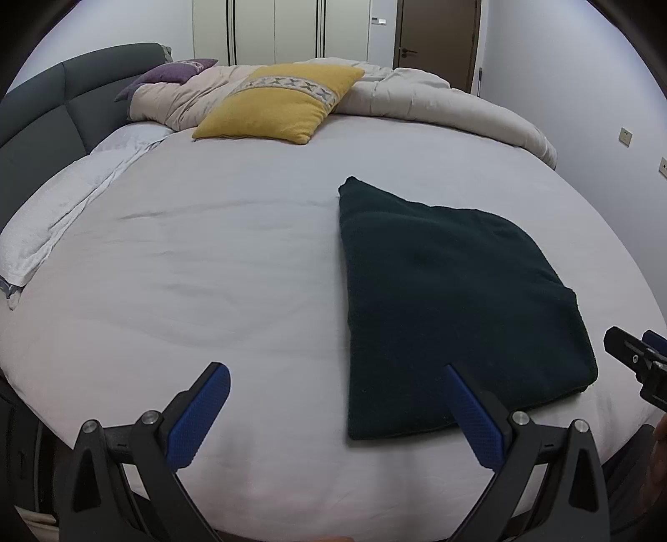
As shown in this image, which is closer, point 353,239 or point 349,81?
point 353,239

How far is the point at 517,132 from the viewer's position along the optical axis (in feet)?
2.060

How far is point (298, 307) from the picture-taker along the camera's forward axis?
8.77 inches

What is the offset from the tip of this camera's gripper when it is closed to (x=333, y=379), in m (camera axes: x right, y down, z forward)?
(0.000, 0.033, 0.049)

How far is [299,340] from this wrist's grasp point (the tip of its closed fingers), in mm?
76

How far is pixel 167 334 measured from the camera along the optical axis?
7.73 inches

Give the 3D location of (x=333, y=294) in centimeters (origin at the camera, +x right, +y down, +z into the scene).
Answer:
(-0.1, 0.6, 23.4)

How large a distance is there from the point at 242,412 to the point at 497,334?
0.198 meters

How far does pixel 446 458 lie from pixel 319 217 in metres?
0.291

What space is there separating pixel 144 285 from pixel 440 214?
36.0cm

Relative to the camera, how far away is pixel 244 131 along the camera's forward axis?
0.562 metres

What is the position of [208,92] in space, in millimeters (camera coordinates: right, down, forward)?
(-520, -807, 722)

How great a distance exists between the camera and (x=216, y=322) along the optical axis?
8.21 inches

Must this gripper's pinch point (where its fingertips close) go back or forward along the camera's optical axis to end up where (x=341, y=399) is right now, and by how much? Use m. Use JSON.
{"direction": "forward", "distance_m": 0.039}

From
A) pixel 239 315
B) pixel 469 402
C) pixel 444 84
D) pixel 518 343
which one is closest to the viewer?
pixel 469 402

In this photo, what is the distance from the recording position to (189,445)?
0.215 ft

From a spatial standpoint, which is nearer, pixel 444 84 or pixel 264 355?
pixel 264 355

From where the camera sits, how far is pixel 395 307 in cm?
17.8

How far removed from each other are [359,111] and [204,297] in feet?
2.668

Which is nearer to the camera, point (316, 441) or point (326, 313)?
point (316, 441)

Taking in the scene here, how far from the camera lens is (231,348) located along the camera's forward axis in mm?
194

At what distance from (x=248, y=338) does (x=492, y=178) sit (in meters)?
0.570

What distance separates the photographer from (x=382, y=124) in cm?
66.8

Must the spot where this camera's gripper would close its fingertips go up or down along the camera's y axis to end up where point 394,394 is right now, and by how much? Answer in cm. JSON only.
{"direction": "down", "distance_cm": 3.2}

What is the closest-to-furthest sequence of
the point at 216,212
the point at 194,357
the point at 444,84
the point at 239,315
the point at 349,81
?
1. the point at 194,357
2. the point at 239,315
3. the point at 216,212
4. the point at 349,81
5. the point at 444,84

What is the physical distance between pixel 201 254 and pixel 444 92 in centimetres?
94.1

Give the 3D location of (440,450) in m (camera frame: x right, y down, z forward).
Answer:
(0.075, 0.115, 0.142)
